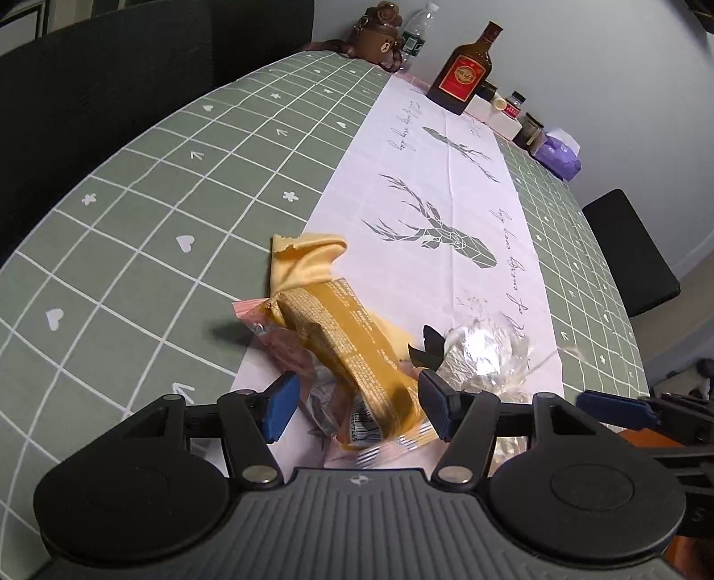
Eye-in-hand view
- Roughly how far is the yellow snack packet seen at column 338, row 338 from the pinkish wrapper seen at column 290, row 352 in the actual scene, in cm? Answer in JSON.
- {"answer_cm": 3}
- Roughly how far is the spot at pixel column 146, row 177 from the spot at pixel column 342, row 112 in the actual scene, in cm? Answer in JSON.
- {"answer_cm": 30}
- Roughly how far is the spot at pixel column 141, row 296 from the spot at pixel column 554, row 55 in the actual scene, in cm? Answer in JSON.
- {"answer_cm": 103}
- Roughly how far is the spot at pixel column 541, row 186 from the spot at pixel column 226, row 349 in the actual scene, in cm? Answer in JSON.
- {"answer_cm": 73}
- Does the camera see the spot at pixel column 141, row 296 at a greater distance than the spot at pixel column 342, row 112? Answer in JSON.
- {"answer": false}
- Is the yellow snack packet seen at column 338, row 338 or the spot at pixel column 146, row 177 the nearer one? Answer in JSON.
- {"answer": "yellow snack packet seen at column 338, row 338"}
